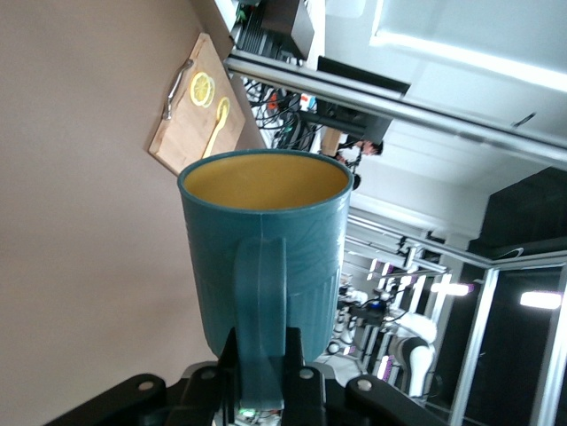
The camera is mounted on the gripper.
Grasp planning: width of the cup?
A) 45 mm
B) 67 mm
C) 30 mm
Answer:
B
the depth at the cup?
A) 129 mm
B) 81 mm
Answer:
A
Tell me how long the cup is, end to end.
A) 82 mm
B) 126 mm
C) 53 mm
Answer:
B
